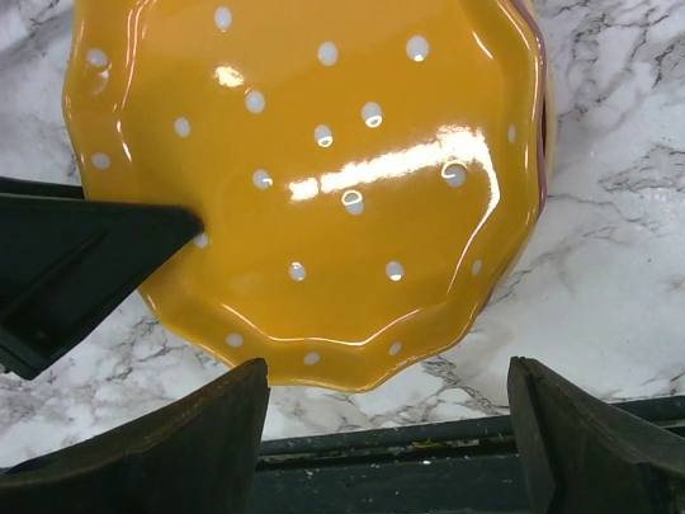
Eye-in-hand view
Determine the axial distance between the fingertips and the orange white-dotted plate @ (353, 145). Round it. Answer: 3 inches
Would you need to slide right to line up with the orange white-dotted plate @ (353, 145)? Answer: No
